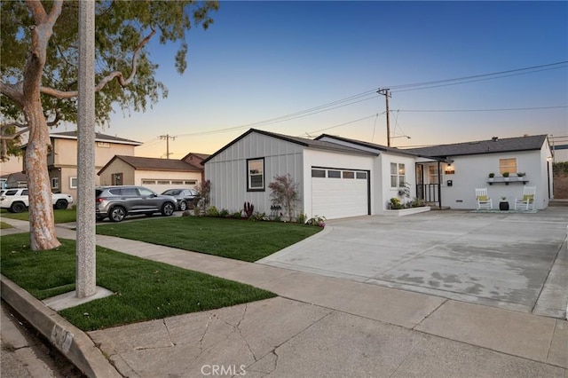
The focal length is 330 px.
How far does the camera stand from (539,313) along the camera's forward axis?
369 cm

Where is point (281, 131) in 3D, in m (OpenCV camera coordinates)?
(-0.25, -6.55, 37.88)

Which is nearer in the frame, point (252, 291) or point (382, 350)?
point (382, 350)

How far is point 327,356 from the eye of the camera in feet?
9.45

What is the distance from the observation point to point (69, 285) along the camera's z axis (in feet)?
15.8

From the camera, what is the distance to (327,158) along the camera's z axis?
14086 mm

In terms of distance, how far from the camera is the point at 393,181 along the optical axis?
17.5 metres

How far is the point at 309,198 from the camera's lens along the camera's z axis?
1316 cm

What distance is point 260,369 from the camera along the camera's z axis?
271cm

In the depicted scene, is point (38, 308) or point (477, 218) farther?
point (477, 218)

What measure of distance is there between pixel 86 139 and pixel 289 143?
9.62 m

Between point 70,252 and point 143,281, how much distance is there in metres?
3.45

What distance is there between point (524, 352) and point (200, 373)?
2.74 metres

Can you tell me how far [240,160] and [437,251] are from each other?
10324 mm

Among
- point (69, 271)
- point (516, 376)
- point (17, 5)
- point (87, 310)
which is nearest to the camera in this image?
point (516, 376)

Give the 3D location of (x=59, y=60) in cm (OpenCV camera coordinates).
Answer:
(-828, -472, 1219)

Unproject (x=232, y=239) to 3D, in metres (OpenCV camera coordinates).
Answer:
(-1.38, 1.34, 8.83)

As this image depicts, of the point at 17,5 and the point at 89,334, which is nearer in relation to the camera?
the point at 89,334

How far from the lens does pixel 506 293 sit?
4.39m

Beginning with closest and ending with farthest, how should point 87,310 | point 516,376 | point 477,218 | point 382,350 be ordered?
point 516,376 → point 382,350 → point 87,310 → point 477,218

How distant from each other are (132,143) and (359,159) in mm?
23501

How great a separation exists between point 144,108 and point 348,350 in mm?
12688

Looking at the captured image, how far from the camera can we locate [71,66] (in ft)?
41.2
